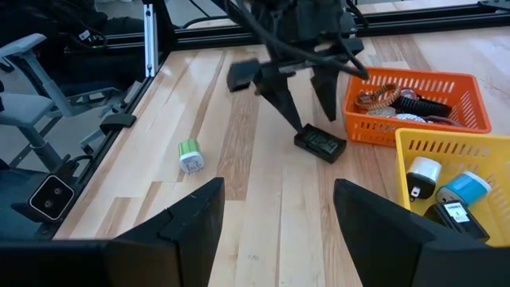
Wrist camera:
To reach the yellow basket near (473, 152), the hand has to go right.
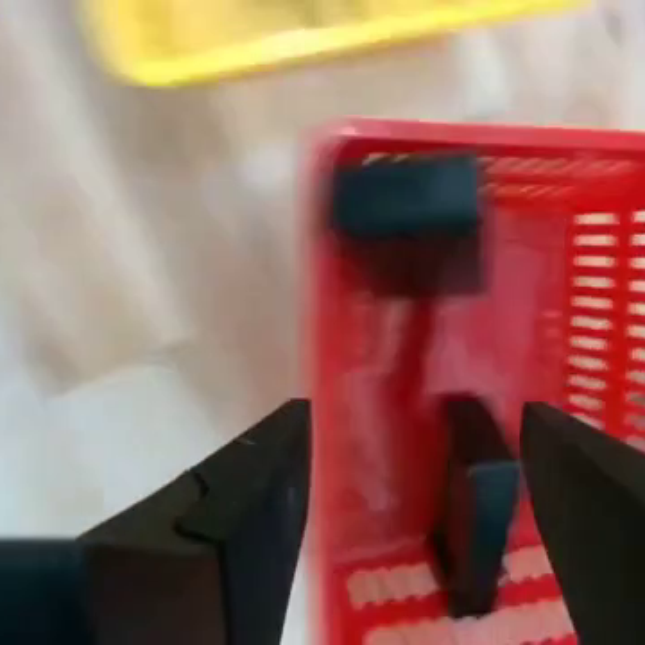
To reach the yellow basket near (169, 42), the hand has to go left.
